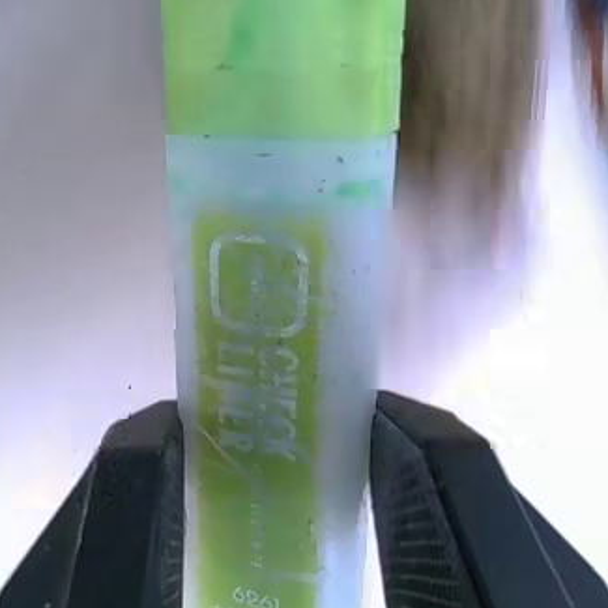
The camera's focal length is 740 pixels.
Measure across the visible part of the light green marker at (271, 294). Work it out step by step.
True span ≈ 2.3 cm
Edge pixels: (176, 294), (376, 294)
Apparent span = 376 − 176 = 200 px
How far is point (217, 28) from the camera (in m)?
0.075
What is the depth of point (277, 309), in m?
0.083
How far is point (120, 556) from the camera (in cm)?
6.5
